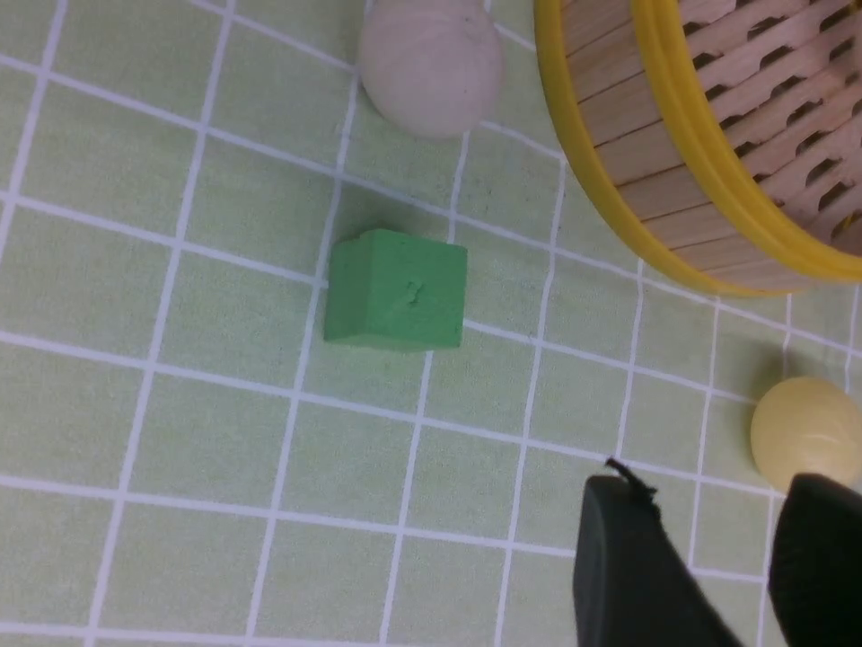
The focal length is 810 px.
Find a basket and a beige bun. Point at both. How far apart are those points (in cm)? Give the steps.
Basket: at (680, 180), depth ≈ 29.7 cm
Beige bun: at (432, 66), depth ≈ 27.1 cm
Gap across the image ≈ 9.7 cm
Depth gap = 29.7 - 27.1 = 2.6 cm
Distance = sqrt(gap across the image^2 + depth gap^2) = sqrt(9.7^2 + 2.6^2) = 10.0 cm
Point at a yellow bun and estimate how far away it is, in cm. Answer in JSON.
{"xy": [806, 432], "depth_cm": 34.7}
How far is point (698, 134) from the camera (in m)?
0.28
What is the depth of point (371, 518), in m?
0.29
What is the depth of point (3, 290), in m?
0.23
